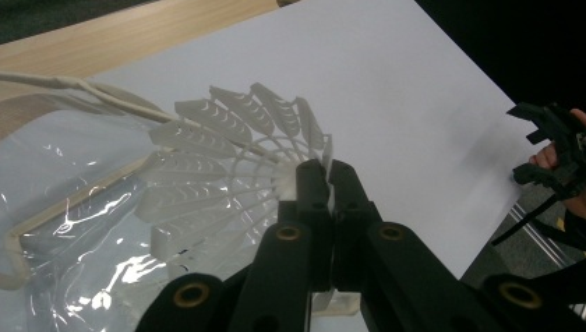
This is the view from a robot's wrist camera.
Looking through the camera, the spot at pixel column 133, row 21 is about 432 mm away.
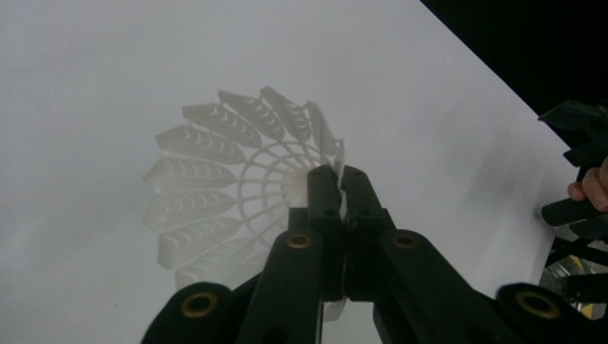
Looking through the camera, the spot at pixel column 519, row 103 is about 423 mm away.
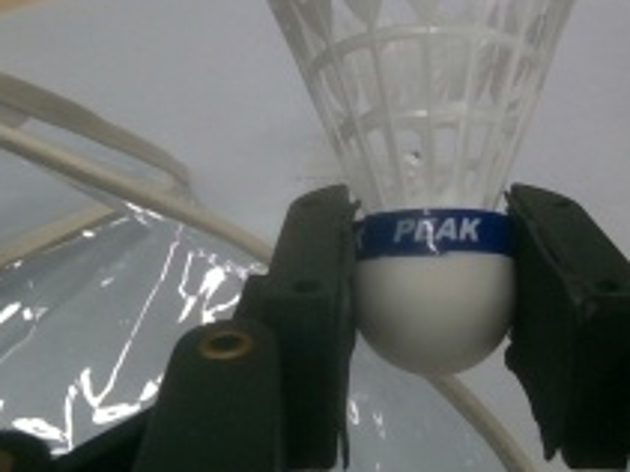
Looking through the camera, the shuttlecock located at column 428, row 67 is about 87 mm away.
